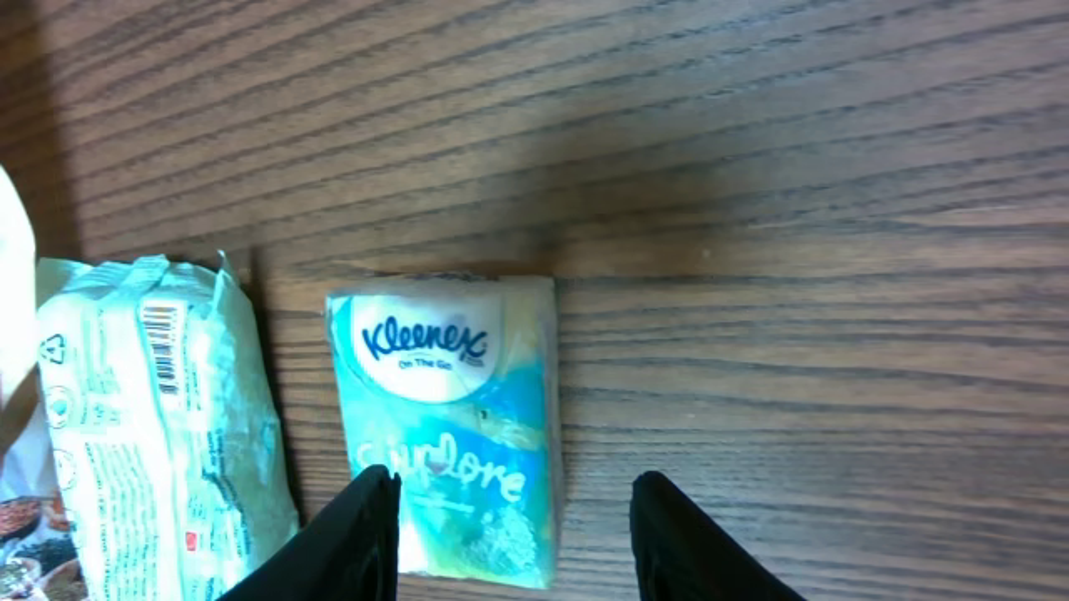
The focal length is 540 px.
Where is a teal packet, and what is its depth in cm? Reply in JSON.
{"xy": [151, 416], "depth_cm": 15.1}
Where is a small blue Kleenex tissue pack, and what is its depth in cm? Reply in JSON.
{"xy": [446, 416], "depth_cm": 12.5}
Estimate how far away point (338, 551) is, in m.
0.064
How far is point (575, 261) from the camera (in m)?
0.139
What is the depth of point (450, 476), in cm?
12.9
